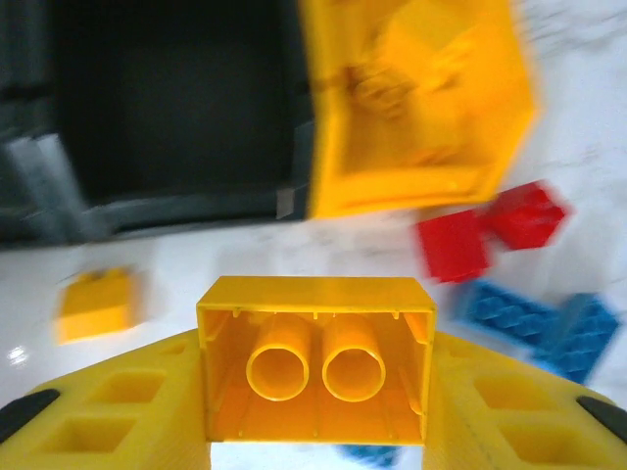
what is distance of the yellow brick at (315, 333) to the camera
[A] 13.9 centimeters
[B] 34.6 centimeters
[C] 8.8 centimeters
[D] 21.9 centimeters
[C] 8.8 centimeters
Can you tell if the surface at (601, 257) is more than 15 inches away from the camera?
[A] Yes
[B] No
[B] No
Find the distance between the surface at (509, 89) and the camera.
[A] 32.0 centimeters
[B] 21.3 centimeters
[B] 21.3 centimeters
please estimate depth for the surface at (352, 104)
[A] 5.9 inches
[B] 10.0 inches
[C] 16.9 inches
[B] 10.0 inches
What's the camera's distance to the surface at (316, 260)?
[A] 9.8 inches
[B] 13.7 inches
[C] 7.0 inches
[A] 9.8 inches
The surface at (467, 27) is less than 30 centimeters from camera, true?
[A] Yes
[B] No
[A] Yes
